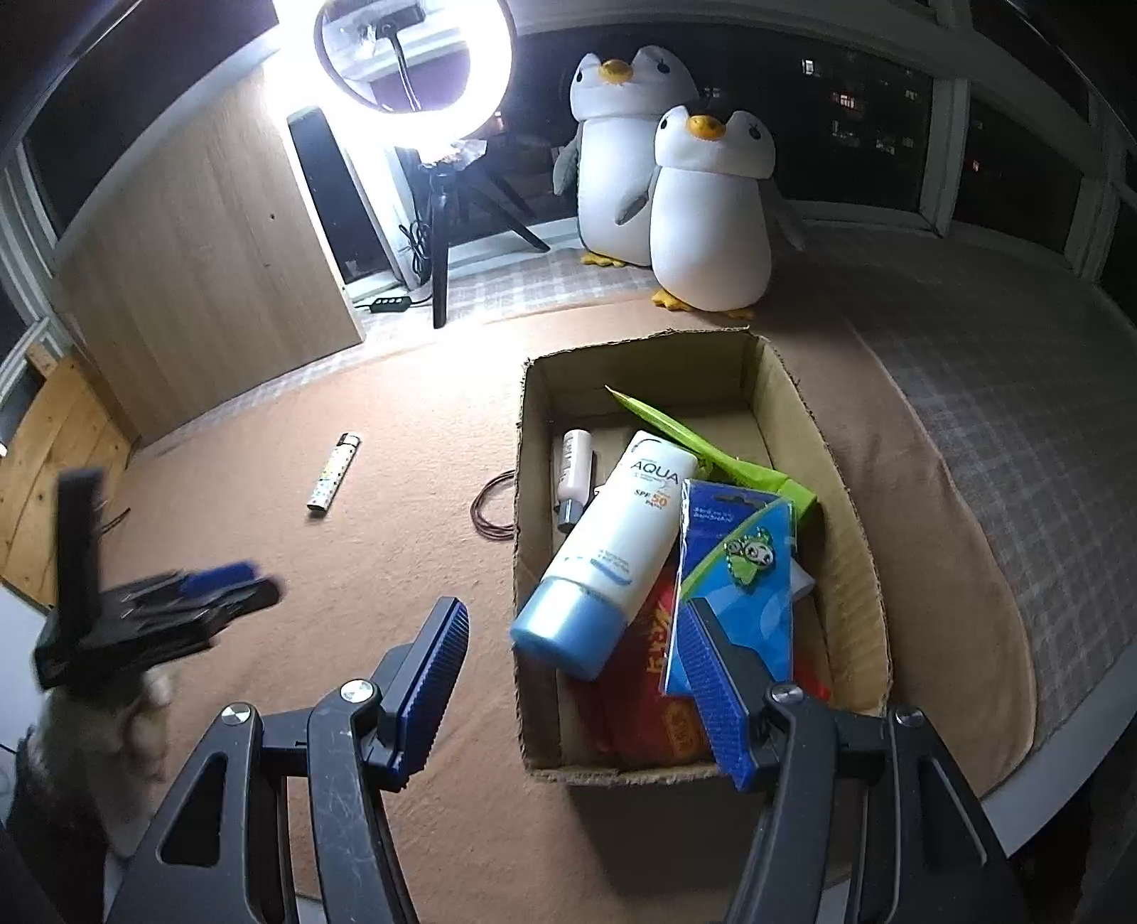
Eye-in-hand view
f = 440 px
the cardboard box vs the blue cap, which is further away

the cardboard box

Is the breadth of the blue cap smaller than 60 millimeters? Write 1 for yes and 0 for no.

1

